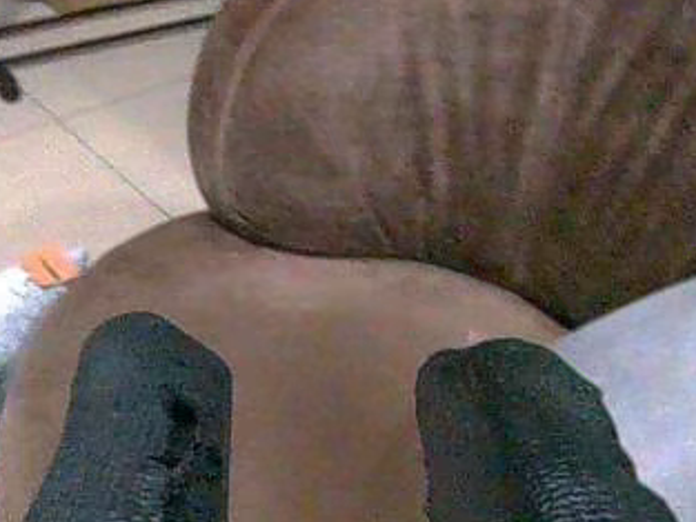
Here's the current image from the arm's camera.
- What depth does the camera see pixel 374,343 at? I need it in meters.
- 0.712 m
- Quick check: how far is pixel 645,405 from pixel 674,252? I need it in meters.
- 0.258 m
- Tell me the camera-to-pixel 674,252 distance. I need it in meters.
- 0.686 m
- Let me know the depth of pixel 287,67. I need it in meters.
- 0.741 m
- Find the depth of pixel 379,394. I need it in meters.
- 0.664 m
